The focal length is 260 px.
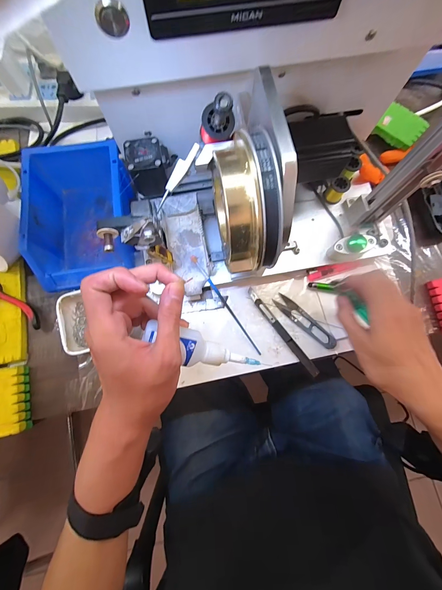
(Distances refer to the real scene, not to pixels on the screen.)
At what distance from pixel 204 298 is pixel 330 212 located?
8.94 inches

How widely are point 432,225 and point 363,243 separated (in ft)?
0.450

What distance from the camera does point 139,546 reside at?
38.4 centimetres

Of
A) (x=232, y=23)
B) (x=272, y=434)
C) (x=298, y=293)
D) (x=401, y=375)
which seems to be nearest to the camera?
(x=232, y=23)

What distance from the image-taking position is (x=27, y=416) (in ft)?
1.091

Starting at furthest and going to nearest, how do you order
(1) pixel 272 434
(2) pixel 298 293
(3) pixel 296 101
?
(1) pixel 272 434, (2) pixel 298 293, (3) pixel 296 101

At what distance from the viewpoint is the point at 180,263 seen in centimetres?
36.1

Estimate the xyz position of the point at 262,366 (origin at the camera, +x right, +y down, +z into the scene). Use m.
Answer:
(0.057, 0.098, 0.358)

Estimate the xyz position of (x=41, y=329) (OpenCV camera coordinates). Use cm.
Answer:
(-24.9, 4.8, 36.0)

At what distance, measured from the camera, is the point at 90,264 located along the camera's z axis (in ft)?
1.236

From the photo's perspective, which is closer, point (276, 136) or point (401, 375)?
point (276, 136)

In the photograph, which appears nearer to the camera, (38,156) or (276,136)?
(276,136)

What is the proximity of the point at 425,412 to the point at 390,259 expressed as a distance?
0.757 ft

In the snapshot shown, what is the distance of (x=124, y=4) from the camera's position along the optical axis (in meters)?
0.170

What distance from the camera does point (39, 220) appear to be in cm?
33.4

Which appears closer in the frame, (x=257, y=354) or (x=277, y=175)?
(x=277, y=175)

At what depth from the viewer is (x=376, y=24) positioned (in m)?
0.209

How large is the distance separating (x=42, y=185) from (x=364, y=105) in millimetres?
430

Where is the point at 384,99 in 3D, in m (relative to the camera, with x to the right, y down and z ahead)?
(0.204, -0.244, 0.324)

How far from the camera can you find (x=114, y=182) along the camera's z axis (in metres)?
0.324

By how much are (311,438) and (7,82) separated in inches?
28.04

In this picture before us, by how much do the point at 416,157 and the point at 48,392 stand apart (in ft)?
1.684

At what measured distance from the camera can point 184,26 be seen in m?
0.183
